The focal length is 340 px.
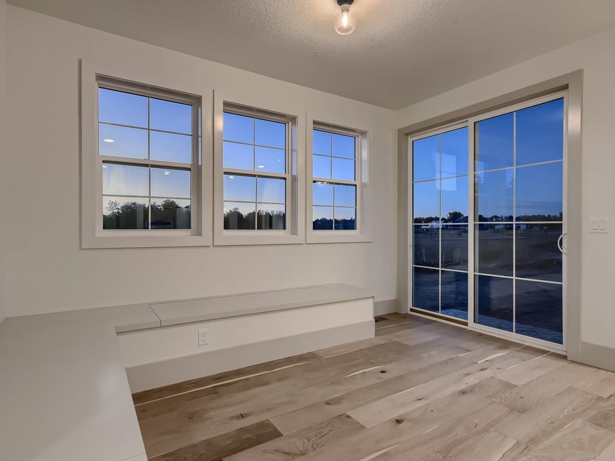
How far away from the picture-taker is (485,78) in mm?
3519

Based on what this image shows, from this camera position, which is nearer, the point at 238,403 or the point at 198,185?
the point at 238,403

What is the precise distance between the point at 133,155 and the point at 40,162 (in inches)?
25.4

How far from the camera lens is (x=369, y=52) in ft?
9.71

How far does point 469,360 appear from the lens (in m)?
2.87

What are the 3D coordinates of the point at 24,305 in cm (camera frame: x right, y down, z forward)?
(-200, 53, 234)

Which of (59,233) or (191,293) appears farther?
(191,293)

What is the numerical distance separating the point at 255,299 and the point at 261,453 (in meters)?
1.44

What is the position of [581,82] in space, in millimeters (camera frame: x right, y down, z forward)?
(2196, -1186, 2837)

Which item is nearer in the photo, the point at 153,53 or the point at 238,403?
the point at 238,403

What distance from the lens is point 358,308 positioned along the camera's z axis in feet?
11.2

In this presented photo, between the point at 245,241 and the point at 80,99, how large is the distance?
172 cm

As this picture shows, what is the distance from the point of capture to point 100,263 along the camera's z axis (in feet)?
8.49

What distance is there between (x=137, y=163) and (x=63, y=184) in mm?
568

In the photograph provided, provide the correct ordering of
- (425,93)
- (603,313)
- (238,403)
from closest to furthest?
(238,403) → (603,313) → (425,93)

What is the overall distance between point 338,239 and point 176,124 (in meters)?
2.06

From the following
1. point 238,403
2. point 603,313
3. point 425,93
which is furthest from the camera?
point 425,93

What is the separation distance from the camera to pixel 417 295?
4.39 m

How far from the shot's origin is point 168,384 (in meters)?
2.36

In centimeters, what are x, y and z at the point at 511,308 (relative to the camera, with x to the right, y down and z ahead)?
(197, 75, 340)

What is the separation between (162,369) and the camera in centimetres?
233

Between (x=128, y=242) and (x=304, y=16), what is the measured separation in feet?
7.09

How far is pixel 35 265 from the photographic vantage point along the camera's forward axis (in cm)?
237
